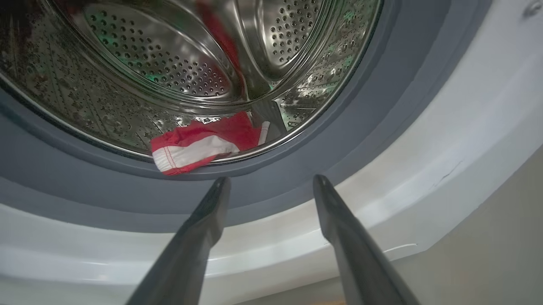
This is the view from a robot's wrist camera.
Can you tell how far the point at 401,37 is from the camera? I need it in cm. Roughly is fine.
I'd estimate 13 cm.

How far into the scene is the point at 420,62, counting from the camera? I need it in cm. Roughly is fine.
Looks like 12 cm.

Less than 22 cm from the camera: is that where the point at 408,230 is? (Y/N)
N

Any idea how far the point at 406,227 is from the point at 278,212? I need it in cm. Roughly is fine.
My estimate is 18 cm.

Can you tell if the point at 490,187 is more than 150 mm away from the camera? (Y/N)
Y

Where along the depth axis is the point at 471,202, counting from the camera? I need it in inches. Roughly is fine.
Its depth is about 10 in.

